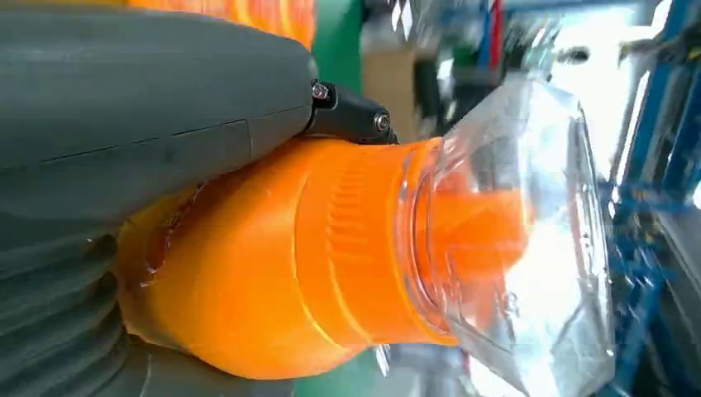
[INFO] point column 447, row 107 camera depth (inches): 30.3
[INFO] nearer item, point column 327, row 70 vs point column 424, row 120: point column 327, row 70
